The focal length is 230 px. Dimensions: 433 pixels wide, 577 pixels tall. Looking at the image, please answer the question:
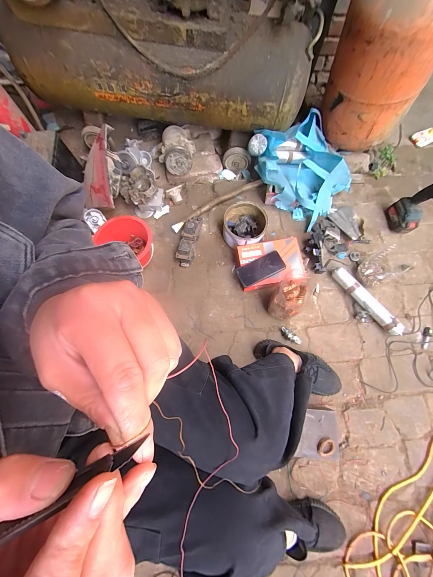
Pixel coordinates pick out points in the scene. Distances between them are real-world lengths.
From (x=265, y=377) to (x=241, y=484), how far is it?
0.144 meters

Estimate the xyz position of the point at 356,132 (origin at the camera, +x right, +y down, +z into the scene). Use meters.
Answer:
(0.536, -0.599, 0.896)

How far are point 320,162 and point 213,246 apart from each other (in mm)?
522

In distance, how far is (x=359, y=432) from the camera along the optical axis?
67.7 cm

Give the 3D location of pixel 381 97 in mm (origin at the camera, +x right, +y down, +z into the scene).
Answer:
(542, -630, 770)

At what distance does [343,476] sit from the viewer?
645 millimetres

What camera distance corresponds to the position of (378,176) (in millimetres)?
977

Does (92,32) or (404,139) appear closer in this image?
(92,32)

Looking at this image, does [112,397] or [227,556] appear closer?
[112,397]

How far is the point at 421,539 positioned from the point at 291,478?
1.101 ft

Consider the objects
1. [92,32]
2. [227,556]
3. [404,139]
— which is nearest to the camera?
[227,556]

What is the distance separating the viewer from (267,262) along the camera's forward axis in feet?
2.567

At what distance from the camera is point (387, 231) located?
2.896 feet

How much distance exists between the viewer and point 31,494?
0.095 m

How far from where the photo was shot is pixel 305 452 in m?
0.609

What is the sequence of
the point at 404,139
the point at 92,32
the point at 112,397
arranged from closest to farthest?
the point at 112,397, the point at 92,32, the point at 404,139

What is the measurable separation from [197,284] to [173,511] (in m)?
0.616

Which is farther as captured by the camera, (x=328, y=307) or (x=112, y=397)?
(x=328, y=307)

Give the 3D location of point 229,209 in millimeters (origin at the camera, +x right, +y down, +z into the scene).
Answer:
(45, -282, 829)

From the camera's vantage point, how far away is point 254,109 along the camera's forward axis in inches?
30.07

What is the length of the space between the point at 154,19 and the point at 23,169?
668 mm

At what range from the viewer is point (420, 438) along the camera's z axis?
66.7cm

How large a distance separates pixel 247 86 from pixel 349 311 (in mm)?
781
